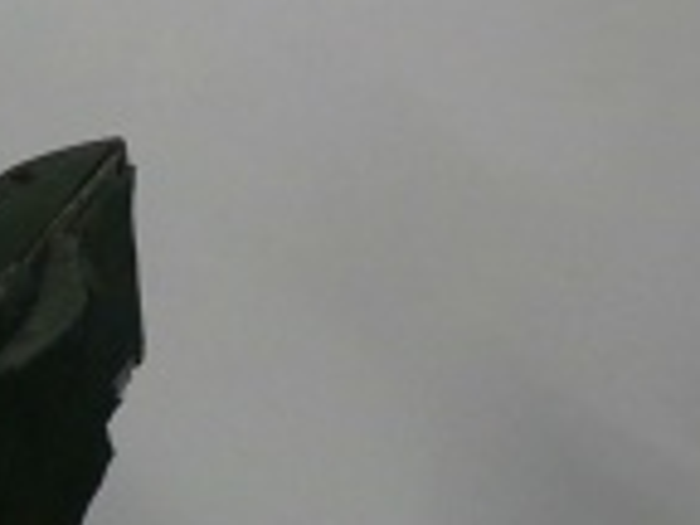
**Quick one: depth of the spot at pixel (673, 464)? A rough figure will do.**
17 centimeters

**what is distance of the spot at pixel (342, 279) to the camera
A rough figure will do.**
20 centimeters

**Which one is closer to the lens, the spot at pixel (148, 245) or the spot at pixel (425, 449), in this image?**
the spot at pixel (425, 449)

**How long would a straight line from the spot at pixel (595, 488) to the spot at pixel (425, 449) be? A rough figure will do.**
3 centimeters

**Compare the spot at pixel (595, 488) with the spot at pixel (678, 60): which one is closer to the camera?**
the spot at pixel (595, 488)

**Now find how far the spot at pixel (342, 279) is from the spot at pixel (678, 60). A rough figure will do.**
8 centimeters

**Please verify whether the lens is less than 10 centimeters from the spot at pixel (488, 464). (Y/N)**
N

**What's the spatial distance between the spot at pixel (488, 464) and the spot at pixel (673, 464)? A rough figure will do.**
3 centimeters

